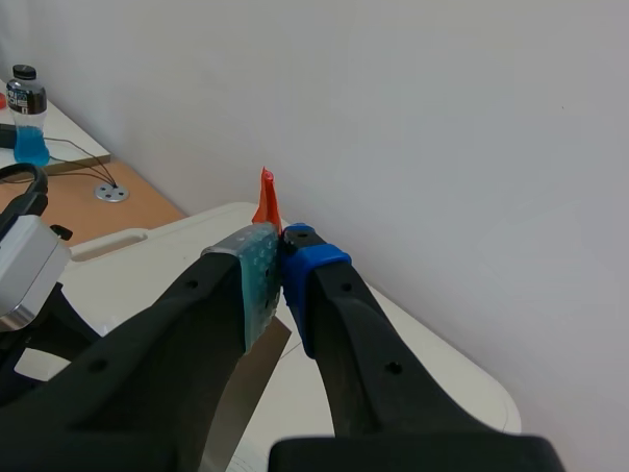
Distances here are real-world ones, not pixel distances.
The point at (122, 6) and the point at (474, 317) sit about 94.9 centimeters from each other.
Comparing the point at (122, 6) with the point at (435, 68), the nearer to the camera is the point at (435, 68).
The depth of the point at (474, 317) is 64.4 centimeters.
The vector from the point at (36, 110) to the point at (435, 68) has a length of 83.1 centimeters.
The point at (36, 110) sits 87.4 centimeters from the camera.
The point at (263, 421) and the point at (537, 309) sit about 41.6 centimeters from each other.
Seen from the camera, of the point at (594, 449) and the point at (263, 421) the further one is the point at (594, 449).
